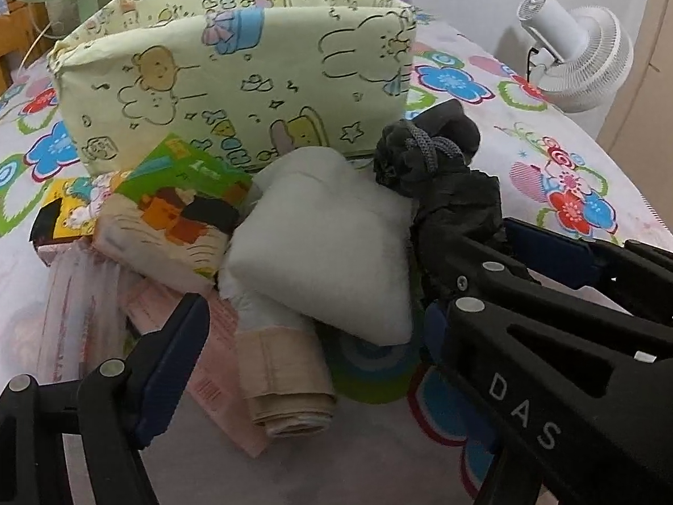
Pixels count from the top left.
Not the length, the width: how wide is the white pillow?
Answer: 6.6 centimetres
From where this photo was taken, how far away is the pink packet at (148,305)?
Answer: 13.6 centimetres
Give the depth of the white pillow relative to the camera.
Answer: 12.7 centimetres
